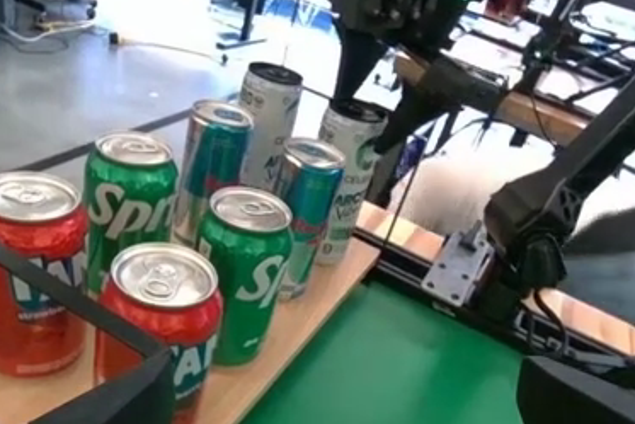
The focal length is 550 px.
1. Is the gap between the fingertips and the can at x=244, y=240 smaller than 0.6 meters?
yes
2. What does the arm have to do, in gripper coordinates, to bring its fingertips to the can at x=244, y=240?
0.044 meters left, 0.038 meters down and 0.245 meters forward
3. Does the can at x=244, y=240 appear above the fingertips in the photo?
yes
